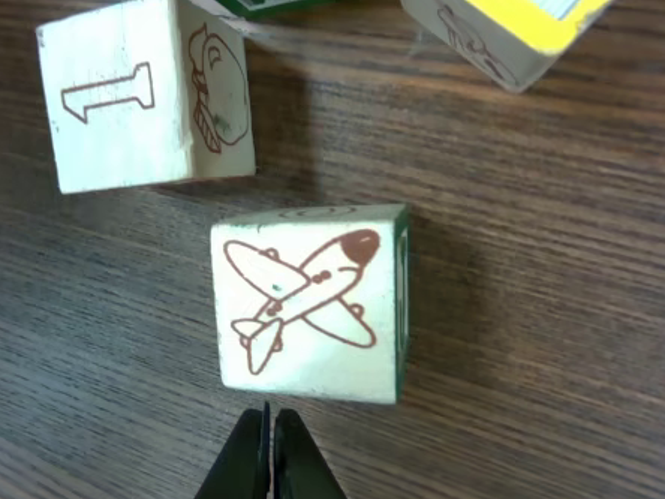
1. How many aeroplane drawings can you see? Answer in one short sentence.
I can see one aeroplane drawing.
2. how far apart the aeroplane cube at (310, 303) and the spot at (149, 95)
Somewhere around 4.3 cm.
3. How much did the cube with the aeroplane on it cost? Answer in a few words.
Can't tell from the photo.
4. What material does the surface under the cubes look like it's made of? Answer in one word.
Wood
